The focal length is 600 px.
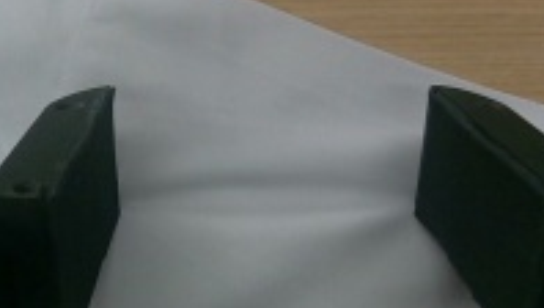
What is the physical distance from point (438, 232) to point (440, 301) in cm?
1.1

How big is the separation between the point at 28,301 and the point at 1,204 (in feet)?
0.038

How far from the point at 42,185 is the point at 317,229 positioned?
5.6cm

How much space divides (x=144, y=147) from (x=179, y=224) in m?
0.018

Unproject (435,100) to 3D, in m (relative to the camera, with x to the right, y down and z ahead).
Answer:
(0.024, -0.008, 0.091)

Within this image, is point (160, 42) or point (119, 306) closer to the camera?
point (119, 306)

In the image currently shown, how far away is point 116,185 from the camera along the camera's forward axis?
93 mm

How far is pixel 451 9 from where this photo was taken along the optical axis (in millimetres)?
133

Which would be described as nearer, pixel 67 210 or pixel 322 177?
pixel 67 210

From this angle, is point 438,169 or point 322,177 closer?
point 438,169

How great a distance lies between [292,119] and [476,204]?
0.045 meters

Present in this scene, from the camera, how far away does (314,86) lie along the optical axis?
121 millimetres

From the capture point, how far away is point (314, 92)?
12.1cm

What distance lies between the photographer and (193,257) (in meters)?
0.106

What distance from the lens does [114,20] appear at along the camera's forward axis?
4.94 inches

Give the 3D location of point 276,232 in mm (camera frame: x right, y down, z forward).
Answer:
(0, 14, 109)

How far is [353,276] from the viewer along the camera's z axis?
106 millimetres

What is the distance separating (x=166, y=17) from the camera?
0.415 ft

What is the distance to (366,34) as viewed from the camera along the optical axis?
0.128 m

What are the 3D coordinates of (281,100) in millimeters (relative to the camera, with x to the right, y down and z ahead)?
(2, -11, 119)

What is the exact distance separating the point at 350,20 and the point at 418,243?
0.182 feet

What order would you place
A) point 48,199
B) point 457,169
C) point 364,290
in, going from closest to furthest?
1. point 48,199
2. point 457,169
3. point 364,290

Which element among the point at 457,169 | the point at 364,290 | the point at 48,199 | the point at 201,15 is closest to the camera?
the point at 48,199
